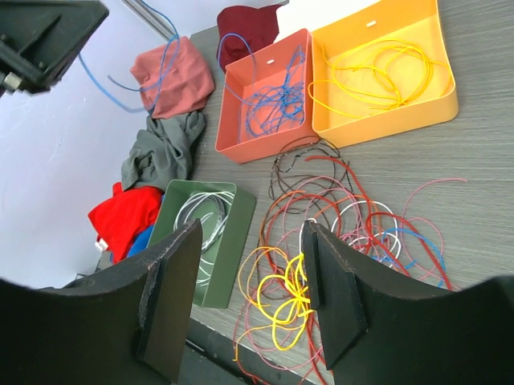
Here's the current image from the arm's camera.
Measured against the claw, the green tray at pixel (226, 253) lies left.
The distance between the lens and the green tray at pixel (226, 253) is forty-nine centimetres.
